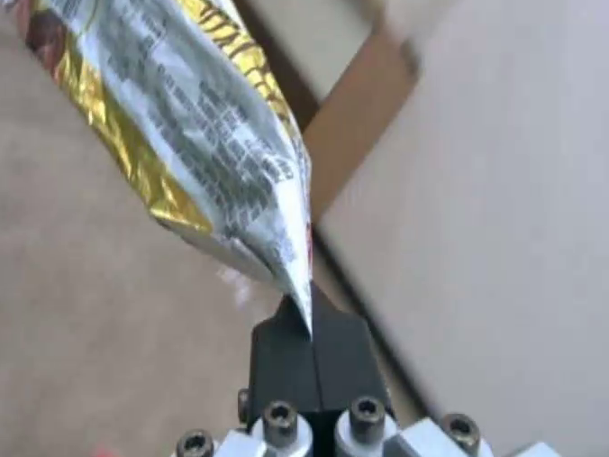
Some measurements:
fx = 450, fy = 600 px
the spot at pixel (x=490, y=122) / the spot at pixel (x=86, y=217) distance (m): 0.914
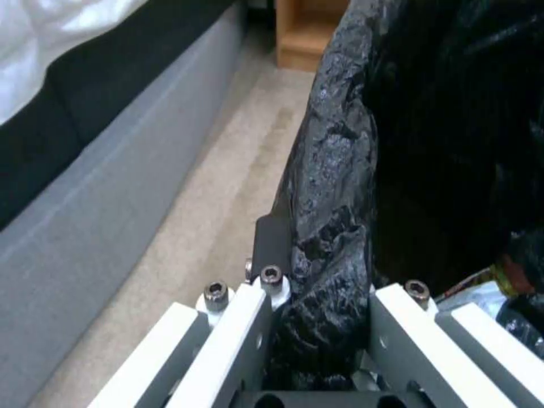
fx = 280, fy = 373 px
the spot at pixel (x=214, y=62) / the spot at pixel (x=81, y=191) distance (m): 0.471
